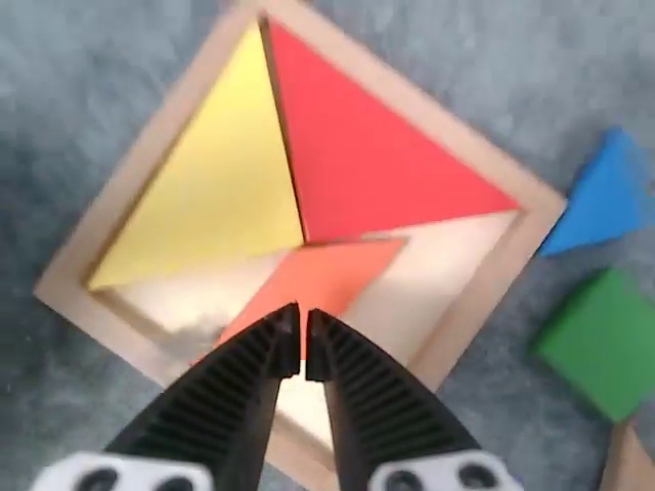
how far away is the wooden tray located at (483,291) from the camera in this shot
0.146 m
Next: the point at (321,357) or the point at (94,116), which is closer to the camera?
The point at (321,357)
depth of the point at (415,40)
0.153 m
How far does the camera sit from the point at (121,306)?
0.152 m
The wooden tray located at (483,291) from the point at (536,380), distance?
0.039 m
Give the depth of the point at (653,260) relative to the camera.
0.155 m
